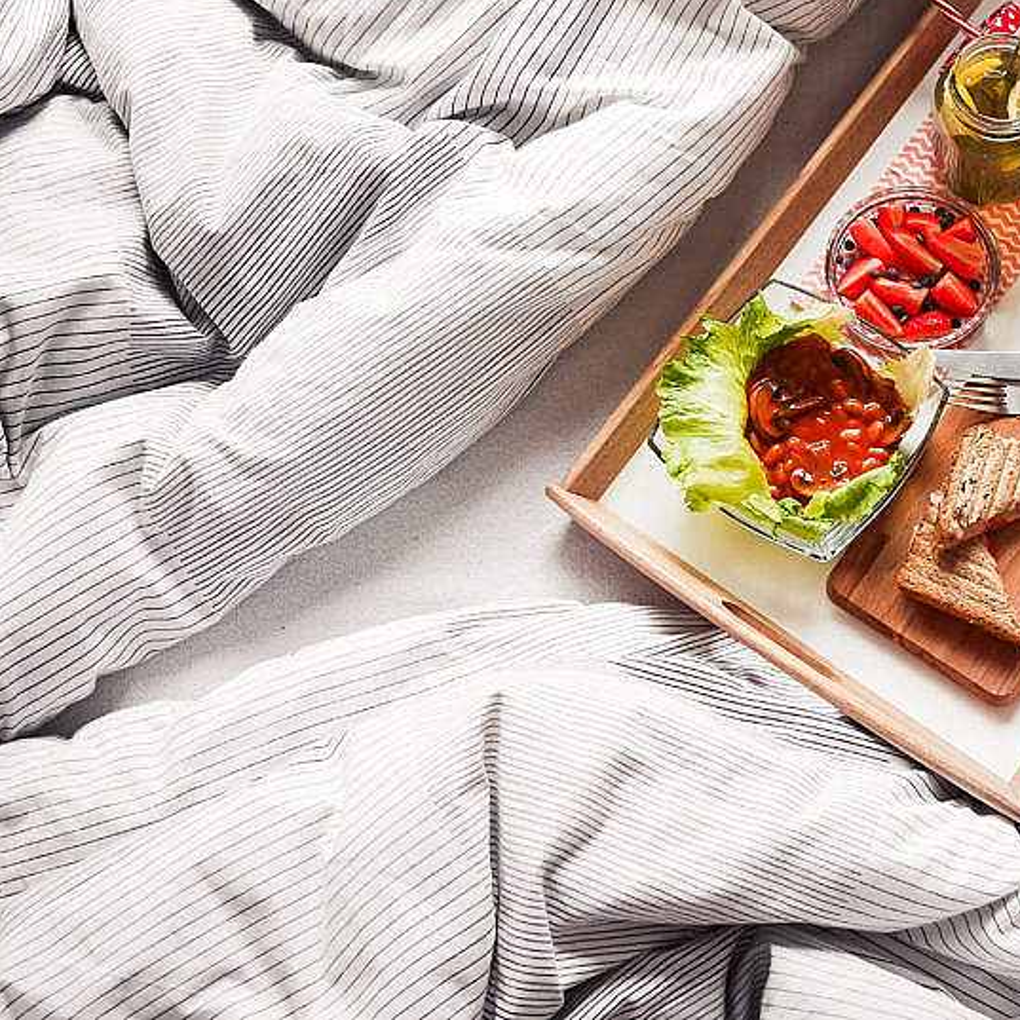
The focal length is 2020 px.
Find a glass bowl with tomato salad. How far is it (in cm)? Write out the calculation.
Pixel: (821, 422)
Edge pixels: (817, 561), (831, 301)
Apparent size = sqrt((831 - 817)**2 + (561 - 301)**2) = 260 px
True size ~ 16.8 cm
Distance from the camera = focal length * true size / apparent size = 2020 * 16.8 / 260 = 130.5 cm
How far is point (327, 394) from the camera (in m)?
1.30
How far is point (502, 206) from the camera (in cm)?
131.6
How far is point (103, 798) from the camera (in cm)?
123.9
